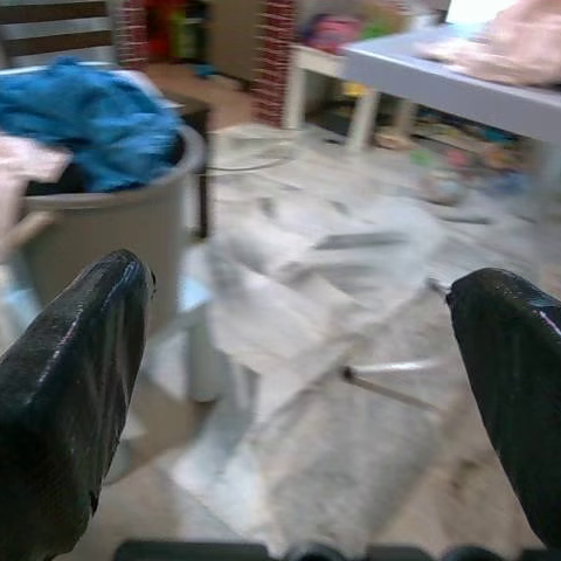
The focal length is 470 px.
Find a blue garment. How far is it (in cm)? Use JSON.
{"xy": [75, 105], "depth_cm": 52.3}
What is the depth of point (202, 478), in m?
0.896
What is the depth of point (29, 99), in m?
0.511
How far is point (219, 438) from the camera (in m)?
0.961
